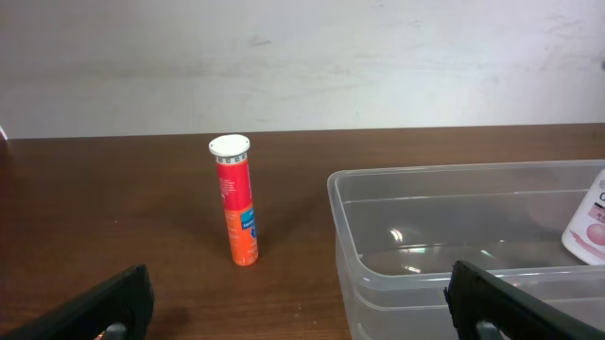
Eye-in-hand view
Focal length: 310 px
How far is the point at (354,222) from me, looking through this camera?
319 millimeters
How far does the point at (491,224) lie from the point of view of this shot?
335 millimeters
In this picture, how far from the camera is the point at (412,136)?
610 millimeters
Quick one: depth of the point at (547,51)?
586 millimeters
By what amount is the point at (85,93) deeper than the point at (369,199)?
269 millimeters
